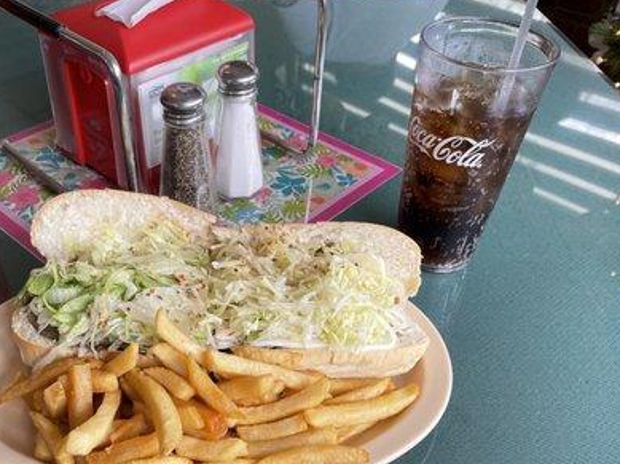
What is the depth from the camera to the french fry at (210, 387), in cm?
33.4
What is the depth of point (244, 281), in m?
0.398
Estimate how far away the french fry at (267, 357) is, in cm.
36.4
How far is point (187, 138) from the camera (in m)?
0.483
